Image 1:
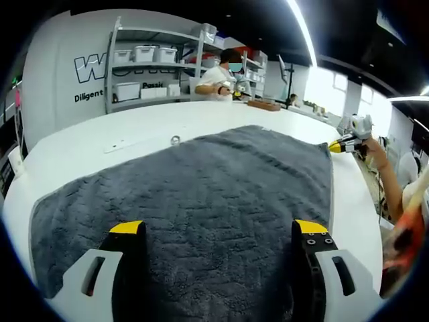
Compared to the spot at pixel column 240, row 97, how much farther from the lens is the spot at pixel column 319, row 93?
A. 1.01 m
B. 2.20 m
B. 2.20 m

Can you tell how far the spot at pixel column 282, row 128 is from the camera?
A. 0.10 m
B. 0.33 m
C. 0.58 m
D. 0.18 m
C. 0.58 m

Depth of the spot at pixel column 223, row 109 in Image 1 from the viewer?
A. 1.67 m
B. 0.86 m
B. 0.86 m

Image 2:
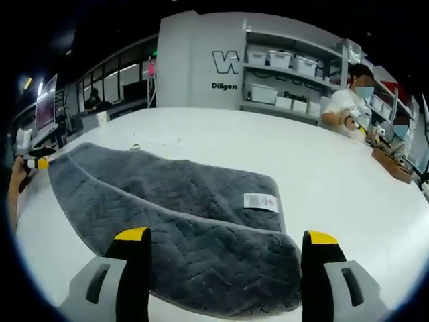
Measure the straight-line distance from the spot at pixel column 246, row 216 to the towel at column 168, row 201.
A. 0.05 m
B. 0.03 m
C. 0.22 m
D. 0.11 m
D. 0.11 m

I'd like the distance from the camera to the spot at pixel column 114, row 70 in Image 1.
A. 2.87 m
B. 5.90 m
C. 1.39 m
C. 1.39 m

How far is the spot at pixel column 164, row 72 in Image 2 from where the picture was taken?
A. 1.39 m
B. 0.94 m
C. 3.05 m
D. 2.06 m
D. 2.06 m

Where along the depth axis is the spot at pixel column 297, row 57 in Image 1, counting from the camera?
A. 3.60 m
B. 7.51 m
A. 3.60 m

